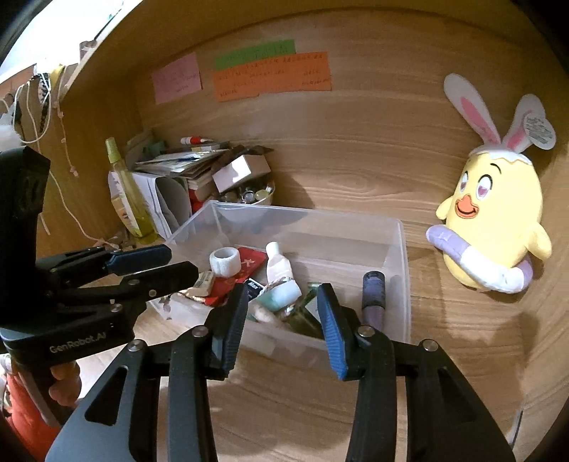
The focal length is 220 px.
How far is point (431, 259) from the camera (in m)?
0.262
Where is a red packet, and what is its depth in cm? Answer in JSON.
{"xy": [251, 258], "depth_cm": 30.0}
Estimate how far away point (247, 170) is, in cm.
32.3
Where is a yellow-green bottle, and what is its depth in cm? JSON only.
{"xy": [129, 206], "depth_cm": 33.1}
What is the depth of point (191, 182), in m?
0.337
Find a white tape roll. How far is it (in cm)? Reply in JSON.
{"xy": [224, 260], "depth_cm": 25.5}
